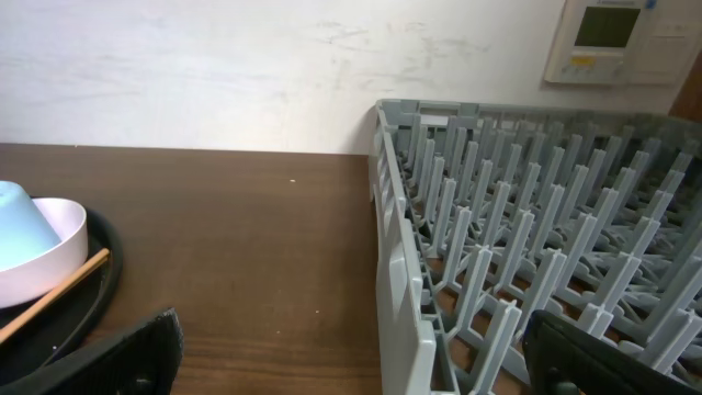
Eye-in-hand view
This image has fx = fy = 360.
### Robot, how far forward along the gripper's axis is the light blue cup at [27, 235] from your fingertips (centimetres)?
~18.9 cm.

### Do we move right or left to line up with the light blue cup at [27, 235]?
Left.

